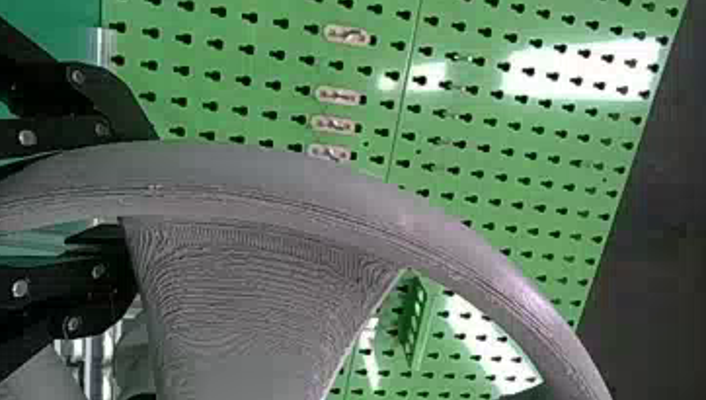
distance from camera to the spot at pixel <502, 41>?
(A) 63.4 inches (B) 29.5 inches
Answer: (B)
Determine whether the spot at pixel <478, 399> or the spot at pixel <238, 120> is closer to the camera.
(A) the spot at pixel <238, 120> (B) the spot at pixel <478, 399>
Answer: (A)
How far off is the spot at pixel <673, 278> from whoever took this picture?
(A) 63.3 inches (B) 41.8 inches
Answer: (B)
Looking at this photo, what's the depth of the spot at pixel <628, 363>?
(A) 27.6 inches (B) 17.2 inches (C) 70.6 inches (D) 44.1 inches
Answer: (D)
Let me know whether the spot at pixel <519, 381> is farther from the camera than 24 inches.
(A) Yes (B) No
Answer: (A)
